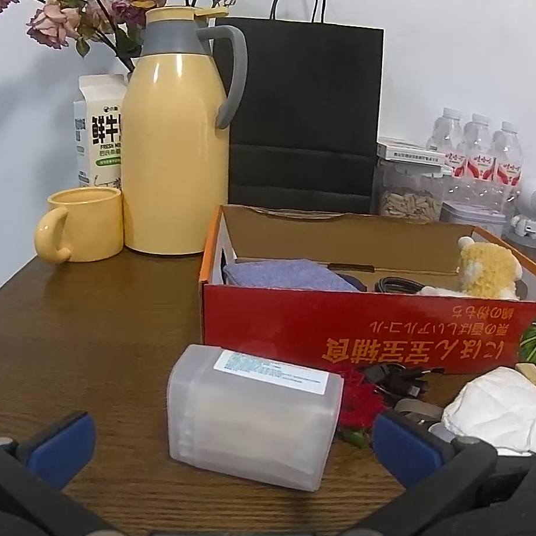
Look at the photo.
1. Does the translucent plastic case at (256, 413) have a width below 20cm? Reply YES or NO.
YES
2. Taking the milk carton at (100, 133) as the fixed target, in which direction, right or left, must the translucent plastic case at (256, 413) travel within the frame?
left
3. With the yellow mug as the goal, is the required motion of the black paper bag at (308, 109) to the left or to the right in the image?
left
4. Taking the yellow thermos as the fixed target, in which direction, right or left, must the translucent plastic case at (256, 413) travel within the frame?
left
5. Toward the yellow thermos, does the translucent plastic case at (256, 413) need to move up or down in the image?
up
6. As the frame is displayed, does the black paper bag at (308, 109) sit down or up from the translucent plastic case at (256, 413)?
up
